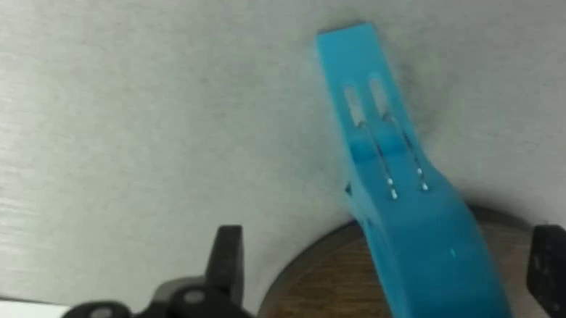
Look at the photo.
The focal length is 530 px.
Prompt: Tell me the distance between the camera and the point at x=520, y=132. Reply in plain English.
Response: The point at x=520, y=132 lies at roughly 0.228 m from the camera.

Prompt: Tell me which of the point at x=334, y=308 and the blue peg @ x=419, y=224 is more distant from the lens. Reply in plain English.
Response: Between the blue peg @ x=419, y=224 and the point at x=334, y=308, the one that lies farther from the camera is the point at x=334, y=308.

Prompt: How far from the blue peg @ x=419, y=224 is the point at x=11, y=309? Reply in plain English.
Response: The segment joining the point at x=11, y=309 and the blue peg @ x=419, y=224 has a length of 0.209 m.

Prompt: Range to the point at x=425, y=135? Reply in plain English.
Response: The point at x=425, y=135 has a depth from the camera of 0.225 m.

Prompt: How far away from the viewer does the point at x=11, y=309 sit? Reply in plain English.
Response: The picture puts the point at x=11, y=309 at a depth of 0.254 m.

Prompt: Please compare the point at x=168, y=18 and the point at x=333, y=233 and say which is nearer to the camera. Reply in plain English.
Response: Checking the point at x=168, y=18 against the point at x=333, y=233, the one with less depth is the point at x=168, y=18.

